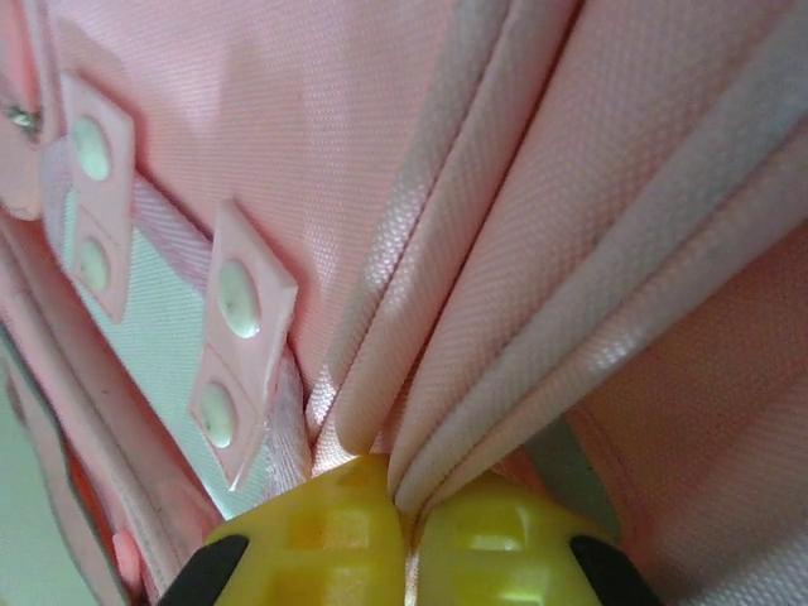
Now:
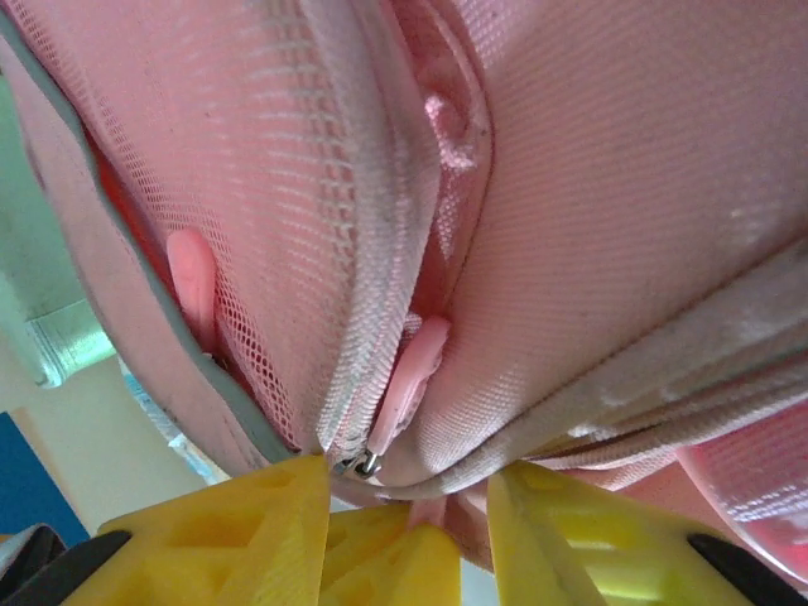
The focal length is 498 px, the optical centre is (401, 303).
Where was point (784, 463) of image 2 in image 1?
out of view
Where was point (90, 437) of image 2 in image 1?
out of view
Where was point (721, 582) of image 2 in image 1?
on the gripper
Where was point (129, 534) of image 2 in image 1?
on the gripper
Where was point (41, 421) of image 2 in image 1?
out of view
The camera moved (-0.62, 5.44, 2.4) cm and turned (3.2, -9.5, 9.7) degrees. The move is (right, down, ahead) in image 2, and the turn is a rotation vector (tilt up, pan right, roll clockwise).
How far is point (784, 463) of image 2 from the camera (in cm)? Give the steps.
In image 1: out of view, so can't triangulate
Estimated depth ≈ 6.2 cm
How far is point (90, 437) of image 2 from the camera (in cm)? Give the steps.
In image 1: out of view, so can't triangulate
Estimated depth ≈ 62.1 cm
